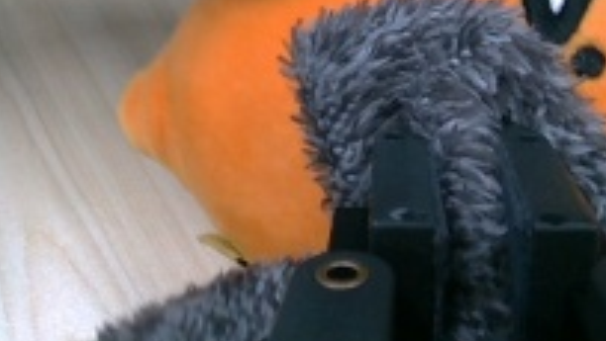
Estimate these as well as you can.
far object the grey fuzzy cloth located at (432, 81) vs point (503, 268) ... The grey fuzzy cloth located at (432, 81)
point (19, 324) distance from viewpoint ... 185 mm
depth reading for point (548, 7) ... 114 mm
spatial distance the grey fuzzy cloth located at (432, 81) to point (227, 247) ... 106 mm
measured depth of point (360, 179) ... 97 mm
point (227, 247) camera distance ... 193 mm
